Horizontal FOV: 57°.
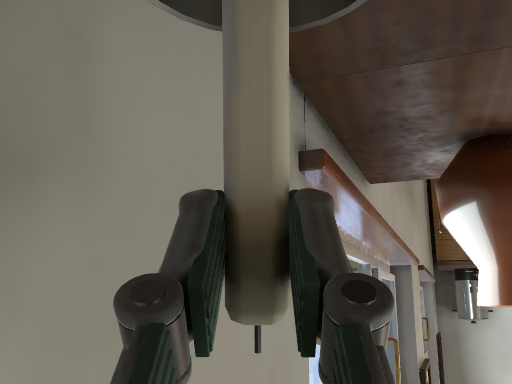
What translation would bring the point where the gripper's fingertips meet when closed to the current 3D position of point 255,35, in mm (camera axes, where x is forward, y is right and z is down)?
(-1, 0, -62)

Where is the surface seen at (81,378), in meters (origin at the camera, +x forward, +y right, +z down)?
(0.197, -0.074, 0.079)

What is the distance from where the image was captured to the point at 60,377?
0.613ft

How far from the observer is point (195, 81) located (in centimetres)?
31.2

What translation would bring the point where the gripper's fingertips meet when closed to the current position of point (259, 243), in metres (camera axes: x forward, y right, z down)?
(0.001, 0.001, -0.002)

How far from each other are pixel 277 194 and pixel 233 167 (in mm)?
15

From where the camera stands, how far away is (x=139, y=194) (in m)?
0.245

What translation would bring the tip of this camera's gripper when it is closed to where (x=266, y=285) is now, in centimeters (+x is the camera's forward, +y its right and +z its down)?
(0.2, 0.3, 1.0)

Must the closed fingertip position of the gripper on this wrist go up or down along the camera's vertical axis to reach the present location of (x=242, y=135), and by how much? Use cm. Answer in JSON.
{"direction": "up", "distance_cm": 3.3}

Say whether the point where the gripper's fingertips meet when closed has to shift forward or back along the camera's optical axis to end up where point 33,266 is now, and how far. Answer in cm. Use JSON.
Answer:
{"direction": "forward", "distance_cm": 4.4}

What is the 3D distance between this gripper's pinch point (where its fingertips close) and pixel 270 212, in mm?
12

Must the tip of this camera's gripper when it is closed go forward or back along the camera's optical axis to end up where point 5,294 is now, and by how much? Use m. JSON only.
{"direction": "forward", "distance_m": 0.032}

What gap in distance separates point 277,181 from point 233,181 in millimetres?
13

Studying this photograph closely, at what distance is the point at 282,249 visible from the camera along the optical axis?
0.138 meters

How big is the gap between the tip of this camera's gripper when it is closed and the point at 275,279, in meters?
0.011

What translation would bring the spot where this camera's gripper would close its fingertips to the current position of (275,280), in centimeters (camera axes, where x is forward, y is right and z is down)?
(0.2, 0.6, 0.9)

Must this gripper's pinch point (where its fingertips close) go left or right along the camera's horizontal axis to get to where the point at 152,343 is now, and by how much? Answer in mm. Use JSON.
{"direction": "left", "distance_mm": 20}

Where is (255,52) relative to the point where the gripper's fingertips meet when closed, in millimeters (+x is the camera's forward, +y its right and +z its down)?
(-1, 0, -57)

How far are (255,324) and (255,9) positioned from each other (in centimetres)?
9.3

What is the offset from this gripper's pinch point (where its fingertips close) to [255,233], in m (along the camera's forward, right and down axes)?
(0.001, 0.000, -0.005)
